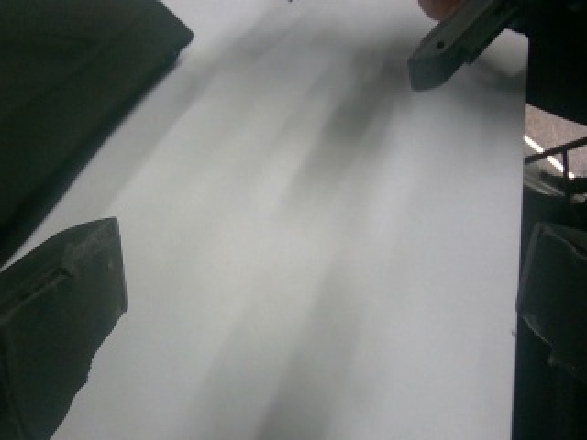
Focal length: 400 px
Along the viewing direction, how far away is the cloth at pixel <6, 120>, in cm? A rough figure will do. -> About 15 cm
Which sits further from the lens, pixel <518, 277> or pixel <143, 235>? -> Pixel <518, 277>
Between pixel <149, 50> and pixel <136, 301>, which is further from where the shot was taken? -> Pixel <149, 50>
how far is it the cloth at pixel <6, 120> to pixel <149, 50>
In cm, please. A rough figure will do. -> About 8 cm
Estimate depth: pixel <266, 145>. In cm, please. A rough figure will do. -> About 21 cm
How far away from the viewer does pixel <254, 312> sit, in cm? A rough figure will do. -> About 16 cm
